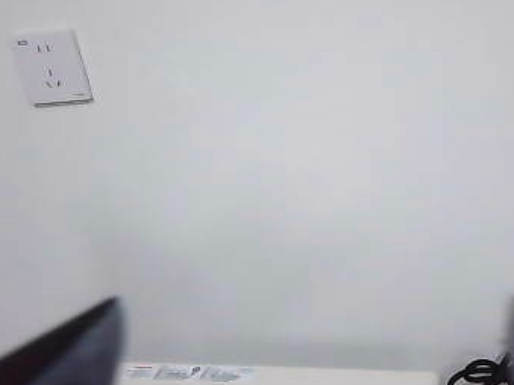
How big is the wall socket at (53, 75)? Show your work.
Physical size ~ 8.6 cm
Edges: (40, 30), (61, 103)
Size in the image = sqrt((61 - 40)**2 + (103 - 30)**2) = 76 px
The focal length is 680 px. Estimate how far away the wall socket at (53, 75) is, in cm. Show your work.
Depth = focal length * physical size / size in the image = 680 * 8.6 / 76 = 76.9 cm
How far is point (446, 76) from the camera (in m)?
0.718
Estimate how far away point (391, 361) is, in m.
0.873
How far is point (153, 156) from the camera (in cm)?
82.7
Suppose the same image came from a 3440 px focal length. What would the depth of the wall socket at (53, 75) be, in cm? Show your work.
Depth = focal length * physical size / size in the image = 3440 * 8.6 / 76 = 389.3 cm
